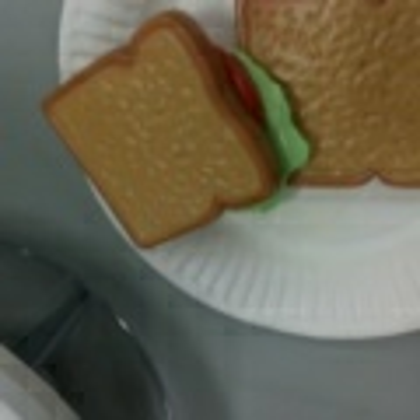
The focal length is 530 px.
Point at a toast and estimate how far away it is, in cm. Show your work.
Location: (159, 127)
Edges: (110, 52), (220, 210)
Apparent size = √((220 - 110)² + (210 - 52)²) = 193 px
True size ≈ 7.6 cm
Distance = focal length · true size / apparent size = 530 · 7.6 / 193 = 20.9 cm
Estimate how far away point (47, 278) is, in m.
0.302
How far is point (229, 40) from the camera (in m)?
0.230
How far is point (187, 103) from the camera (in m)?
0.207
